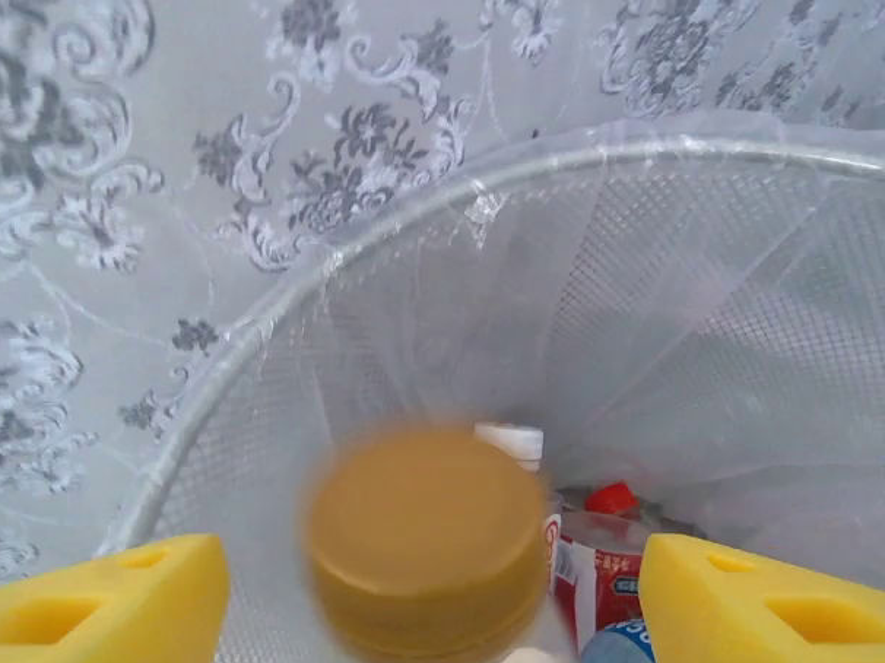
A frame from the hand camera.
Input: Considering only straight-line distance, is the blue cap at pixel (x=630, y=657) within 31 cm of the gripper's fingertips?
Output: Yes
Input: In the frame, are the gripper jaws left or right of the red-capped bottle at pixel (x=599, y=562)?
Output: Left
Input: Suppose the gripper extends 5 cm forward. Do the fingertips end up beyond the point level with the red-capped bottle at pixel (x=599, y=562)?
Output: No
